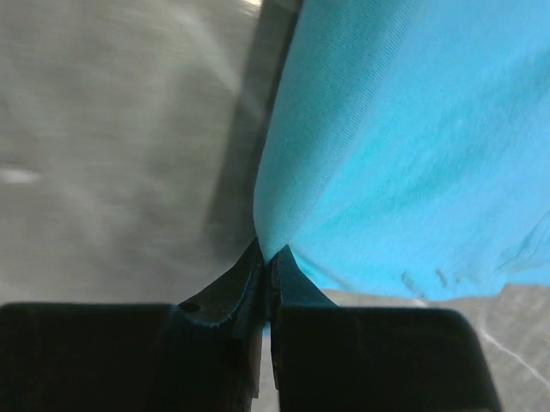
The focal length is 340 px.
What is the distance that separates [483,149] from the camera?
0.557 ft

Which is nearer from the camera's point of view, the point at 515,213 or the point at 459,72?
the point at 459,72

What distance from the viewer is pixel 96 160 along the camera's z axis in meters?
0.126

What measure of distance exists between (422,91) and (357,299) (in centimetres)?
12.9

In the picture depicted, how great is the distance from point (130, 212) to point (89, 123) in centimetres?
3.8

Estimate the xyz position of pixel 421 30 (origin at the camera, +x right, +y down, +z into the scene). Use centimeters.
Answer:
(5.6, -6.9, 13.3)

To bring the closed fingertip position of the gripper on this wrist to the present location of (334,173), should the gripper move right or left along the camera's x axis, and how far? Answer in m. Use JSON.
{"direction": "right", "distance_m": 0.026}

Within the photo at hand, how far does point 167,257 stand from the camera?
0.155 m

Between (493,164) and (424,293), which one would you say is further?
(424,293)

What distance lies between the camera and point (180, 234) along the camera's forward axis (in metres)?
0.152

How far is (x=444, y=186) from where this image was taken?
17.4 centimetres

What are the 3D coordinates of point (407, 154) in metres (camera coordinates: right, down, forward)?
(0.060, -0.024, 0.161)

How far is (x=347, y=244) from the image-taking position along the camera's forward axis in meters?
0.176

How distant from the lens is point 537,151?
177 millimetres

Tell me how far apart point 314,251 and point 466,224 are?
93 mm

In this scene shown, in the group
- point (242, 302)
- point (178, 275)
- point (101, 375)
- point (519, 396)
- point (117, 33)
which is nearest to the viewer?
point (101, 375)

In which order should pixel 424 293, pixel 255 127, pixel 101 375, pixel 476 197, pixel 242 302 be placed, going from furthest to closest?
pixel 424 293 → pixel 476 197 → pixel 255 127 → pixel 242 302 → pixel 101 375

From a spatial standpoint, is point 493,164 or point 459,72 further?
point 493,164

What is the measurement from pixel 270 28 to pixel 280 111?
0.030 meters

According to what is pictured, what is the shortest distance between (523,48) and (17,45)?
19.7 centimetres

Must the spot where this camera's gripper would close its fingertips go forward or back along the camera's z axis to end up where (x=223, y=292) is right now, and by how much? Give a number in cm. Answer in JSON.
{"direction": "back", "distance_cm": 6.3}

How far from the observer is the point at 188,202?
146mm

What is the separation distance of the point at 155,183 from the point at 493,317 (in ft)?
0.949

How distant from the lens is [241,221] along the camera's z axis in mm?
159

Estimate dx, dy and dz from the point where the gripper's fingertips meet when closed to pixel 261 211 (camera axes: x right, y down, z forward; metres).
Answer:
(-0.002, -0.016, -0.017)

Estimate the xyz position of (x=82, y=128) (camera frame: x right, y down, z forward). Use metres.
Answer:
(-0.071, -0.027, 0.120)

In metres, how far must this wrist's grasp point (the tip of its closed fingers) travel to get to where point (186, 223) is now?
0.038
